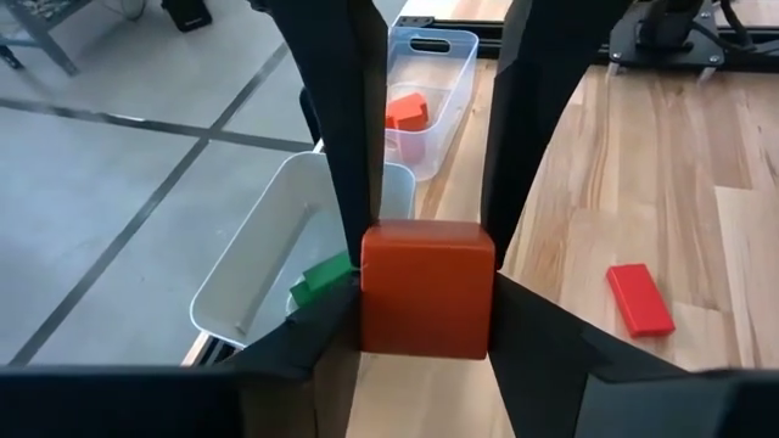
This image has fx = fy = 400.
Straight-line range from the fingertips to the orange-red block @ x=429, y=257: 0.9 in.
